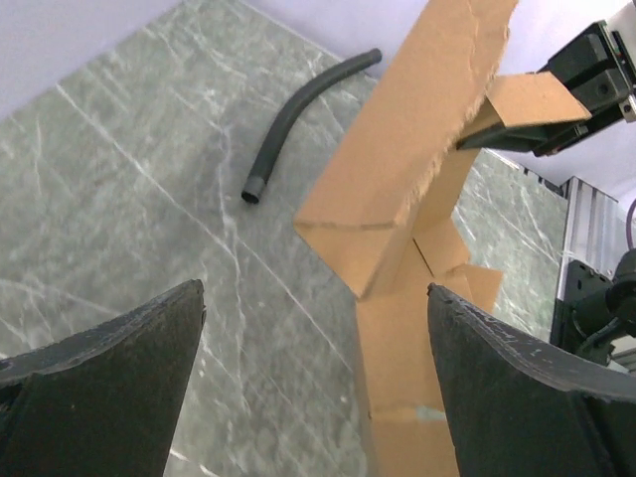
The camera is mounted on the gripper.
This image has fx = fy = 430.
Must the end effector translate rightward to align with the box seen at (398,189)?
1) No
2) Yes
2) Yes
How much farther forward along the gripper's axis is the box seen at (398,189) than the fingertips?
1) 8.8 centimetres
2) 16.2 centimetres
1) 8.8 centimetres
